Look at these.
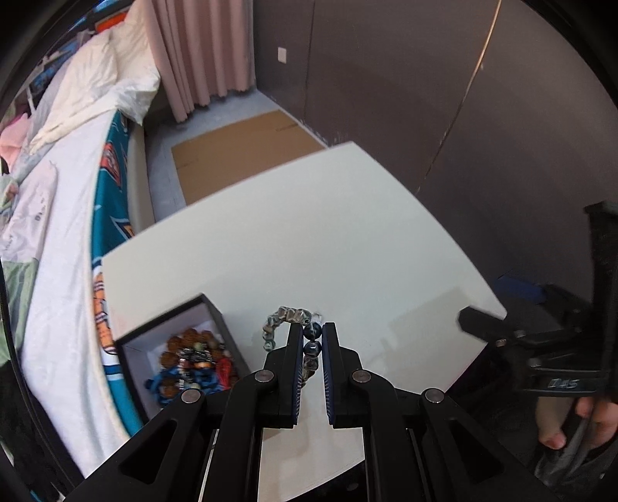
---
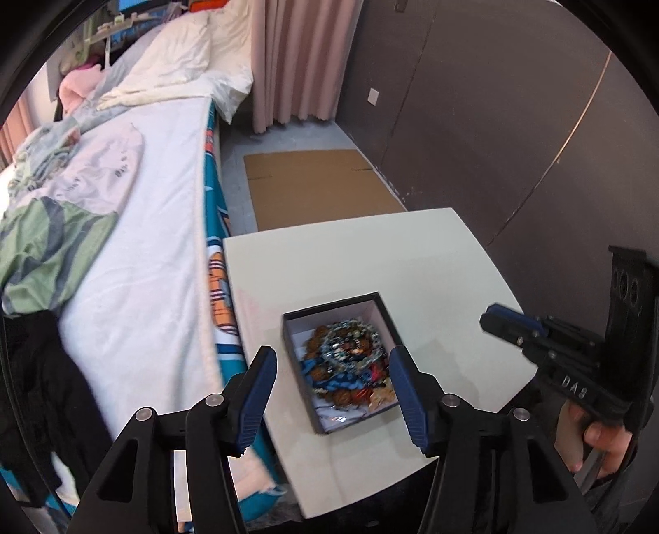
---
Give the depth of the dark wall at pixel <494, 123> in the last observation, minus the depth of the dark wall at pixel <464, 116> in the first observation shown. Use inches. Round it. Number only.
6
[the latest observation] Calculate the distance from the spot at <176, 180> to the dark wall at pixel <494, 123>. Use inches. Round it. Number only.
36
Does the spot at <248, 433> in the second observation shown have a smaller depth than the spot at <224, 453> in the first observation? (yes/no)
No
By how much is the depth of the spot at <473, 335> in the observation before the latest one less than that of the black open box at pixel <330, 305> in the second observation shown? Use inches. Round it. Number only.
5
